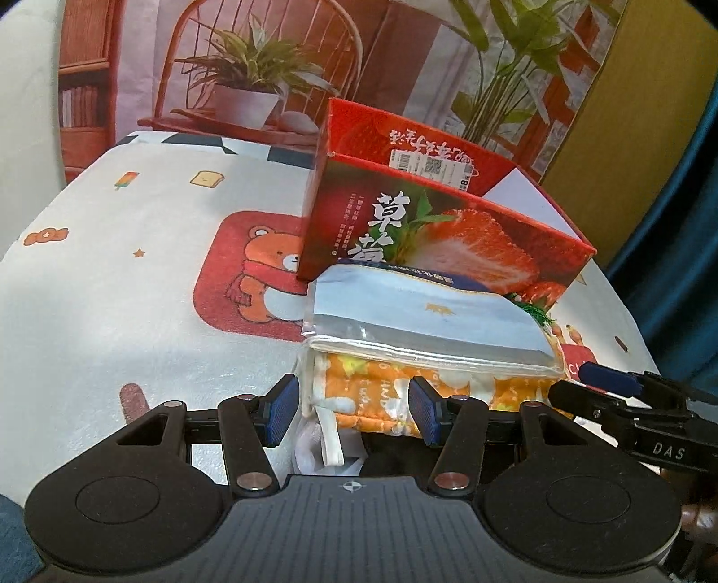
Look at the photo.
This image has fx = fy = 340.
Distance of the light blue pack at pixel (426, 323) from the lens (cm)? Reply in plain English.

The light blue pack at pixel (426, 323) is at a depth of 18.0 cm.

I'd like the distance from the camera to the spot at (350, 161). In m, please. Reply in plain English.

In this image, the depth of the spot at (350, 161) is roughly 0.231 m.

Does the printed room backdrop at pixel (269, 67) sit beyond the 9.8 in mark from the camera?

yes

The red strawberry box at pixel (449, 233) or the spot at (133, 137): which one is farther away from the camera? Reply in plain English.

Between the red strawberry box at pixel (449, 233) and the spot at (133, 137), the greater distance from the camera belongs to the spot at (133, 137).

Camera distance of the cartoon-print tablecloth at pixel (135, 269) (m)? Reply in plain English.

The estimated depth of the cartoon-print tablecloth at pixel (135, 269) from the camera is 0.261 m.

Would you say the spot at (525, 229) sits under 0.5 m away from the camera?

yes

